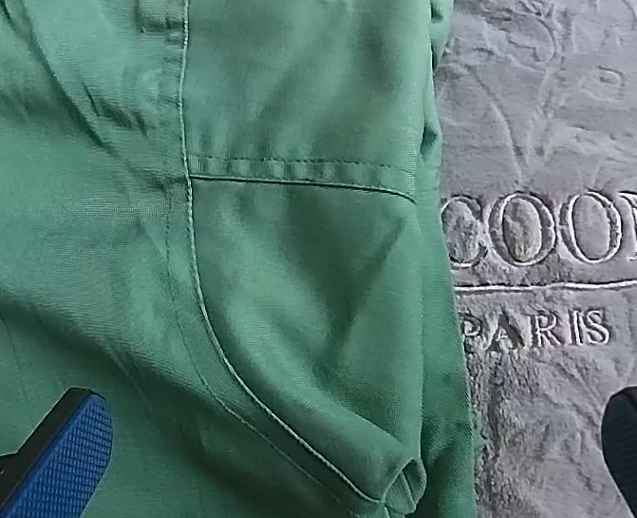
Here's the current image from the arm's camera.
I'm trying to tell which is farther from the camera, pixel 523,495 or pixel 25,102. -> pixel 25,102
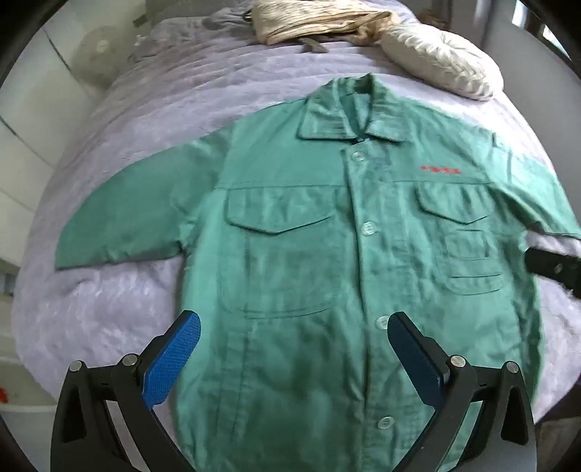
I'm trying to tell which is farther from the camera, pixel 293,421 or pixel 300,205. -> pixel 300,205
